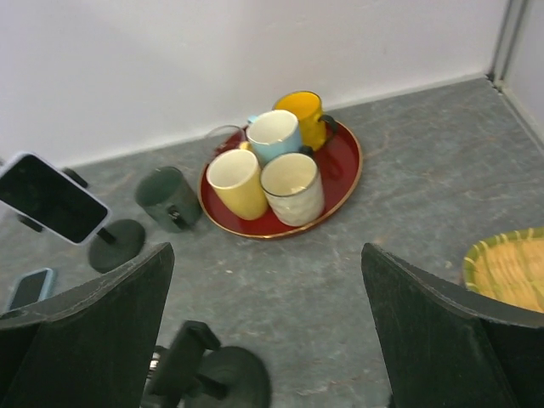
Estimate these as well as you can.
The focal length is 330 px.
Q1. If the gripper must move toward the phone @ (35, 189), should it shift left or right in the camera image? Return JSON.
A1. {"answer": "left"}

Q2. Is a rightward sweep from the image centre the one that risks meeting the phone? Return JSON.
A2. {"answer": "no"}

